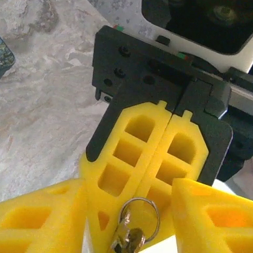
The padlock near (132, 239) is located 15 mm from the end effector's fingertips.
